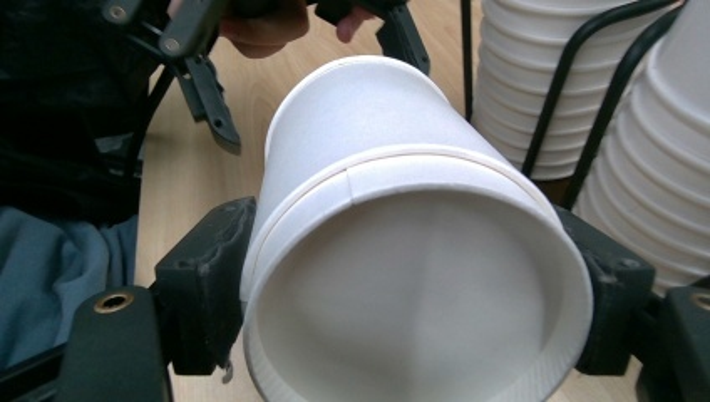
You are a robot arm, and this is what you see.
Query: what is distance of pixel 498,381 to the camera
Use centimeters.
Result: 7.7 cm from the camera.
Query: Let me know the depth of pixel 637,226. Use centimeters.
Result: I'd say 15.4 cm.
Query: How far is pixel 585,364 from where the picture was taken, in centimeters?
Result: The depth is 7.2 cm.
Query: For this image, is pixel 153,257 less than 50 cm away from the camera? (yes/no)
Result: yes
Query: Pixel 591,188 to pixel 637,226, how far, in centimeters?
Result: That's roughly 3.2 cm.
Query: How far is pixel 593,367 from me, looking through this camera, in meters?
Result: The depth is 0.071 m.
